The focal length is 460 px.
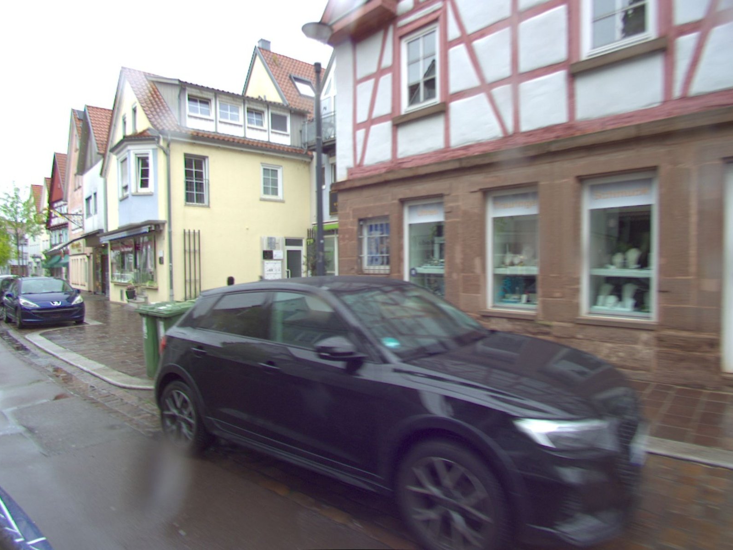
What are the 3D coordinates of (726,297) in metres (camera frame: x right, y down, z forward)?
(3.74, 0.23, 4.78)

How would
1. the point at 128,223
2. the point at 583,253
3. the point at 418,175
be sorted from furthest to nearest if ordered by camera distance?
the point at 128,223 > the point at 418,175 > the point at 583,253

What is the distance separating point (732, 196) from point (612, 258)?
1.65 metres

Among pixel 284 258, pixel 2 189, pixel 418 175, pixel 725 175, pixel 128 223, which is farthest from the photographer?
pixel 2 189

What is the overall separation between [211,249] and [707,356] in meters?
16.2

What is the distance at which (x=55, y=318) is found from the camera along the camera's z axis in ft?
43.4

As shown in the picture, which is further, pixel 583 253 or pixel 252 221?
pixel 252 221

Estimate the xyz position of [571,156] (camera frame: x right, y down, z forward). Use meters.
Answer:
(2.61, -1.47, 5.84)

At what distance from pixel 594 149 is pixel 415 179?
9.02 ft

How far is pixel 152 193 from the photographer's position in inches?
673

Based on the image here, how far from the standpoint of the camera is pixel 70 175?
118 ft

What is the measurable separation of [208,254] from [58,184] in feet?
116

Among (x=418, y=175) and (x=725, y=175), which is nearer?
(x=725, y=175)

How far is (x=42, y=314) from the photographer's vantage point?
13.1 meters

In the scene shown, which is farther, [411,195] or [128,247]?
[128,247]

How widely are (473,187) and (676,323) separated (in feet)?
9.94

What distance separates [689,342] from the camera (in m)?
4.96

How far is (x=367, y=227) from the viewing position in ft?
28.2

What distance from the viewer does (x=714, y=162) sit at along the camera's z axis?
4796 millimetres

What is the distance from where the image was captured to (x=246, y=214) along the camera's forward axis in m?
18.6

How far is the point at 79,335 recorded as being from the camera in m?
11.7

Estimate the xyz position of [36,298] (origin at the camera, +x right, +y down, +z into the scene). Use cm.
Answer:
(-970, 66, 1335)

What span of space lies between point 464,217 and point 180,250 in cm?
1307
